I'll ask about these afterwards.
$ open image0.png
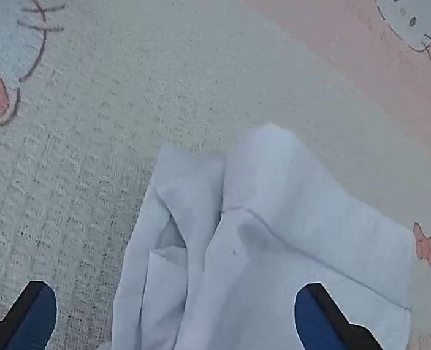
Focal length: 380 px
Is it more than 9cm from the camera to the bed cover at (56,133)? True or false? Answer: True
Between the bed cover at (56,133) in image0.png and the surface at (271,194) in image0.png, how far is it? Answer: Best guess: 10.1cm.
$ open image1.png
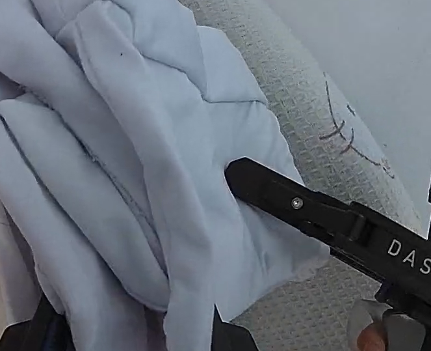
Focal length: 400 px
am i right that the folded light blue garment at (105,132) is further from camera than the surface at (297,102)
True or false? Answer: False
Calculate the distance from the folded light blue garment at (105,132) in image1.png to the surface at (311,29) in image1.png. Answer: ~34.7cm
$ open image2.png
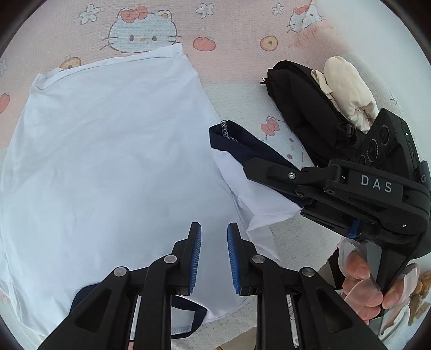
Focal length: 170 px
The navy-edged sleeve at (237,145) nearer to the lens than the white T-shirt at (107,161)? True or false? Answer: True
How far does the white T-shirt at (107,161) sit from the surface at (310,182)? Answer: It comes to 21.8cm.
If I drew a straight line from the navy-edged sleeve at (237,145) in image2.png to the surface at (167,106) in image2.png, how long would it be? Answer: Around 16.3cm.
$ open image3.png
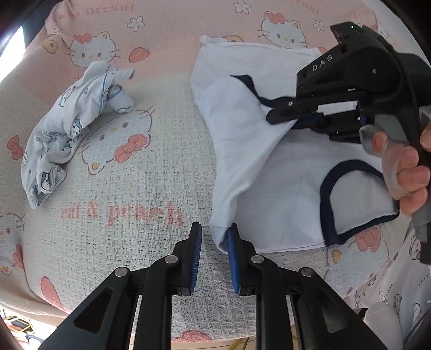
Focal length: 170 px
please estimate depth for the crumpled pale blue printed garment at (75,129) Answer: 23.5cm.
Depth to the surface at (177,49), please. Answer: I'd estimate 41.2cm.
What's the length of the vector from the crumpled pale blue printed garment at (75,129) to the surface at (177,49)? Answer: My estimate is 41.1cm.
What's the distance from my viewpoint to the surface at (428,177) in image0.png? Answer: 38.5cm from the camera.
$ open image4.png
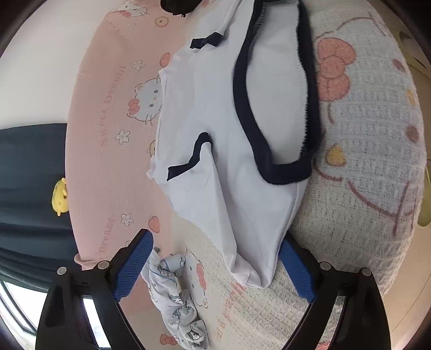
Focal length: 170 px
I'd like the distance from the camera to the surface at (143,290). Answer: 47.1cm or so.
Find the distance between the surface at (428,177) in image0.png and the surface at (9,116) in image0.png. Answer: It's about 41.4cm.
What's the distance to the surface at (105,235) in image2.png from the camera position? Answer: It's about 14.9cm away.
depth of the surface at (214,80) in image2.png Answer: Roughly 30.7cm from the viewpoint.
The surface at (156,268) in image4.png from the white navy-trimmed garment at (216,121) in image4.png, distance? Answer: Straight line: 28.0cm.
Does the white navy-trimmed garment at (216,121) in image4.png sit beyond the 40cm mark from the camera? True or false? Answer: False
